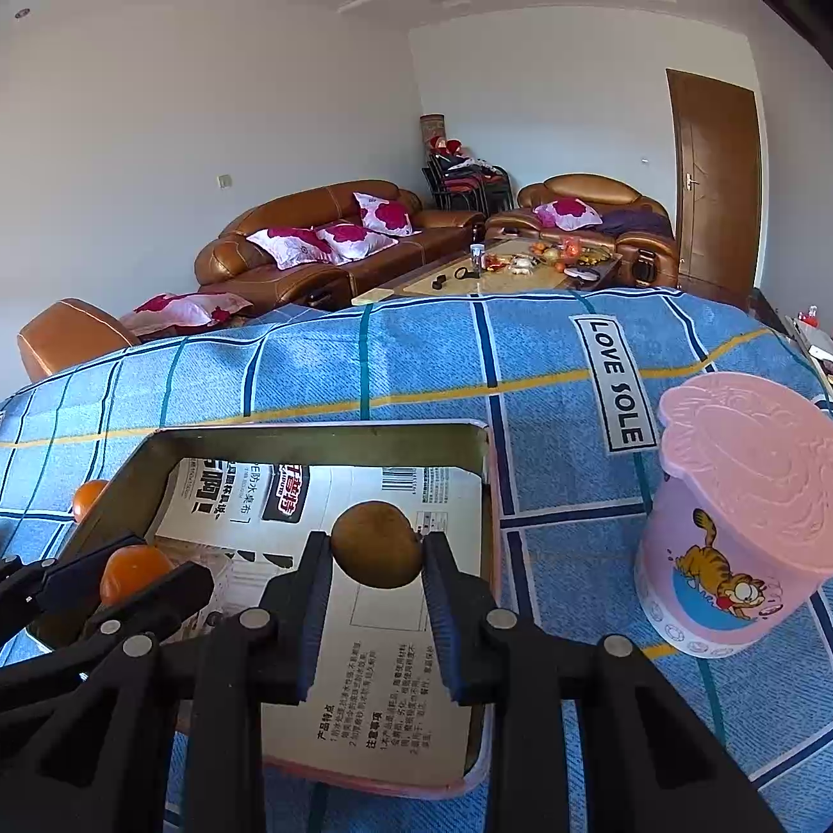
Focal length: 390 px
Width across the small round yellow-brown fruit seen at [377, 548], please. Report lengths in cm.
Looks like 2.4 centimetres.

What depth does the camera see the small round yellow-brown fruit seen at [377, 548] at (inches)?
Looks like 4.3 inches.

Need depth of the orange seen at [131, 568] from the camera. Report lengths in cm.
The camera is 12.2 centimetres from the orange seen at [131, 568].

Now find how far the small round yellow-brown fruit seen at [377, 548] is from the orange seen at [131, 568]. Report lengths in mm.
Just about 94 millimetres.

